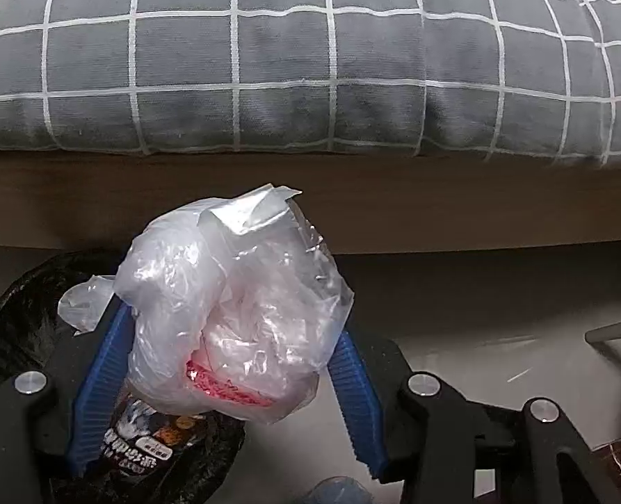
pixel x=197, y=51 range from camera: 0.18 meters
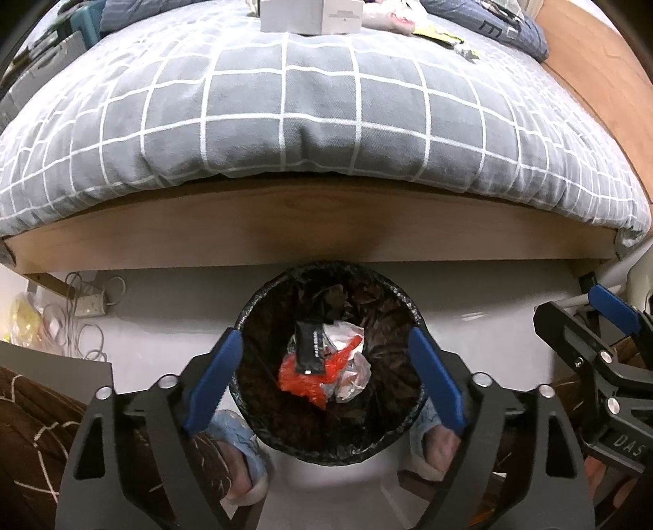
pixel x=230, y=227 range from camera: 0.25 meters
